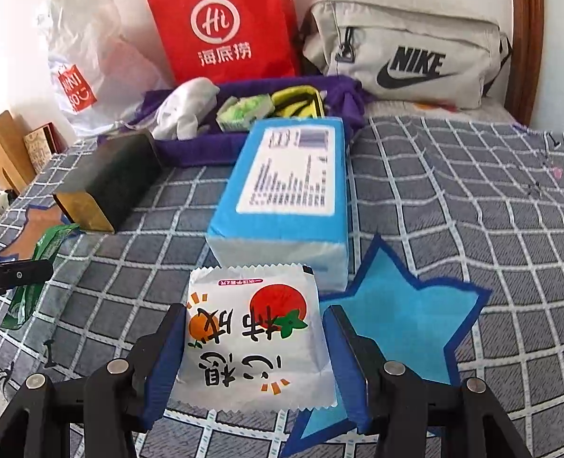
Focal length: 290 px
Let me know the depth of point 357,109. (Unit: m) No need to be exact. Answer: 0.35 meters.
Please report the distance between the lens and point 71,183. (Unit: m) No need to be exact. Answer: The camera is 0.25 meters from point 71,183.
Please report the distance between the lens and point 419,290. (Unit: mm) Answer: Approximately 187 millimeters.
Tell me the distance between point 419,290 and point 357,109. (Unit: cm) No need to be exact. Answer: It comes to 25 centimeters.
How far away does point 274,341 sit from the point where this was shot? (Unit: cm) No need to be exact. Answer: 10 centimeters, roughly.
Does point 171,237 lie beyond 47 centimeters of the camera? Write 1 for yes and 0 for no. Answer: 0
